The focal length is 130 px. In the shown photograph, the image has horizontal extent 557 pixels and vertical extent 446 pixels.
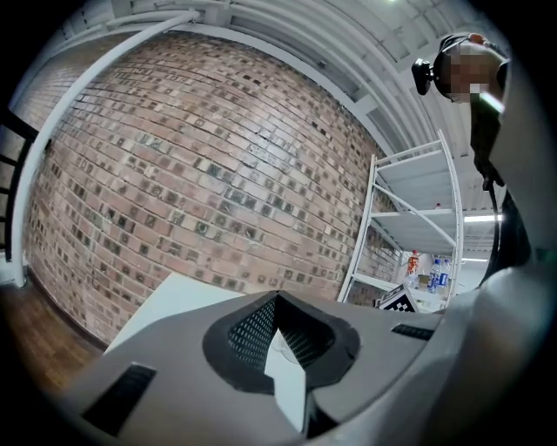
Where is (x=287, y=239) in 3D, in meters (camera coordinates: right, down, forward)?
(0.045, 0.093, 0.641)

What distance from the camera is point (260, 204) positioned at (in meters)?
0.593

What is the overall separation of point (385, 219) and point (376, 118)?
1201 mm

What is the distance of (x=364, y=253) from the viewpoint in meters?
0.898

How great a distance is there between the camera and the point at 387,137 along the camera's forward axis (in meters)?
1.137

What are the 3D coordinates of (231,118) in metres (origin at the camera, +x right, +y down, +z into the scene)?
(-0.235, -0.517, 0.543)

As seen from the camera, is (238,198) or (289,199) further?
(289,199)

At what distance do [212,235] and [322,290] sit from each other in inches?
27.02

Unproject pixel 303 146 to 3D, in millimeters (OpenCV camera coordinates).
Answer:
(145, -436, 700)

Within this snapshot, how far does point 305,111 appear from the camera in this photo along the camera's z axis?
2.377 feet

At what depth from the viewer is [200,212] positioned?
491 millimetres

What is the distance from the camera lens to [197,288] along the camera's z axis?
1.363ft

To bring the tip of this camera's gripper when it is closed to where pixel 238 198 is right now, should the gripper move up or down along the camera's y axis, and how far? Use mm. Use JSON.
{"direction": "up", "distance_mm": 154}

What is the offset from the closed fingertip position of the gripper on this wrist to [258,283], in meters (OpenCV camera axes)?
(-0.099, 0.239, 0.467)

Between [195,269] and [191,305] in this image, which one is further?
[195,269]

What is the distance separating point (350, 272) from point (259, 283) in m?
0.576

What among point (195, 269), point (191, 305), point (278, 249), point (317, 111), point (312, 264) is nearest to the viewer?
point (191, 305)

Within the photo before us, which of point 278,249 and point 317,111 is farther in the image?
point 317,111

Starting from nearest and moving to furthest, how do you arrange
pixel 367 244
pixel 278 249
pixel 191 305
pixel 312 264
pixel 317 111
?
pixel 191 305 → pixel 278 249 → pixel 312 264 → pixel 317 111 → pixel 367 244

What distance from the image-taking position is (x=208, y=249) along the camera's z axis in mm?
499

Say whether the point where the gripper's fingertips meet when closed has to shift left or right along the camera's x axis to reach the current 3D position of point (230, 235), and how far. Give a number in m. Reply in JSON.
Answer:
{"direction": "left", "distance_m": 0.213}

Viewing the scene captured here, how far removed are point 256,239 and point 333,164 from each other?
68.9cm

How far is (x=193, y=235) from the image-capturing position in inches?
18.79

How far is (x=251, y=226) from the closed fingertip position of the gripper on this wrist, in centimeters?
48.2

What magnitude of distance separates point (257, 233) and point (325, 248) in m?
0.412

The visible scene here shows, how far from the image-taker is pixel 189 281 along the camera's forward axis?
0.432 metres

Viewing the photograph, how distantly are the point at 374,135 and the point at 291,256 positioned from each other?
155.7 centimetres
